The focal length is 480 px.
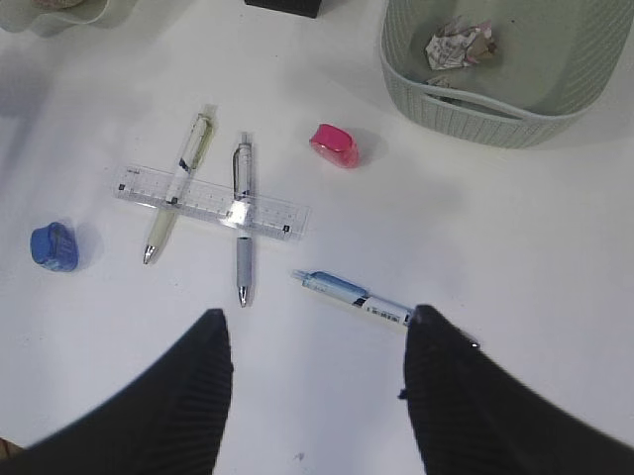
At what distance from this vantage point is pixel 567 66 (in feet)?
1.300

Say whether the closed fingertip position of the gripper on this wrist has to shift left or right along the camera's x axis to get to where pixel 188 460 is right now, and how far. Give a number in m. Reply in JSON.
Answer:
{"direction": "left", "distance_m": 0.022}

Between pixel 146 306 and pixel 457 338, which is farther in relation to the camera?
pixel 146 306

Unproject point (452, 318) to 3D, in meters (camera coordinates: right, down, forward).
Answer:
(0.100, 0.075, 0.367)

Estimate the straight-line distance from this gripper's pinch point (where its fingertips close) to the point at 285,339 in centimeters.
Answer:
27.0

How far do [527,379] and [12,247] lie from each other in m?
0.438

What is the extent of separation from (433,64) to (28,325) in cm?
40.5

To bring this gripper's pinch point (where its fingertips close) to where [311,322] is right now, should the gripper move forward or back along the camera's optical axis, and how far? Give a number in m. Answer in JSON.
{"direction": "forward", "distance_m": 0.260}

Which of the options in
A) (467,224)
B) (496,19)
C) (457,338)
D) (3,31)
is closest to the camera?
(457,338)

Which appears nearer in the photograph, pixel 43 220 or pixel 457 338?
pixel 457 338

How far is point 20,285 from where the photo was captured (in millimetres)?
424

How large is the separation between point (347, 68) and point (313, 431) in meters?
0.300

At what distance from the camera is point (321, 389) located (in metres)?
0.369

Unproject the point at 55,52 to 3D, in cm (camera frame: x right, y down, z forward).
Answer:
(-25.6, -16.2, 47.6)

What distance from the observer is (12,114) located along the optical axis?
46.7cm

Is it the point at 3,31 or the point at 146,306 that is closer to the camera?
the point at 146,306

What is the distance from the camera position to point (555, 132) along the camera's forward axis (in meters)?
0.330

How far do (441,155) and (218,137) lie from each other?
193 millimetres

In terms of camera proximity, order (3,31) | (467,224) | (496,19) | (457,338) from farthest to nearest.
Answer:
(3,31) > (496,19) > (467,224) > (457,338)

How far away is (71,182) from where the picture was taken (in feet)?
1.446

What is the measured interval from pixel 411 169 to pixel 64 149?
314mm

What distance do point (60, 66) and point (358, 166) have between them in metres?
0.306

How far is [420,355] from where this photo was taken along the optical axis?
0.105 metres

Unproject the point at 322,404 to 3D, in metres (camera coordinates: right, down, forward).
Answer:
(0.002, 0.139, 0.366)

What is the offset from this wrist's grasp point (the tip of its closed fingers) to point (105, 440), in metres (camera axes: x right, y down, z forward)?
(-0.028, 0.005, -0.055)

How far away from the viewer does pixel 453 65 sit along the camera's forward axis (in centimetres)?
40.0

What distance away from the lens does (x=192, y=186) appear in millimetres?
419
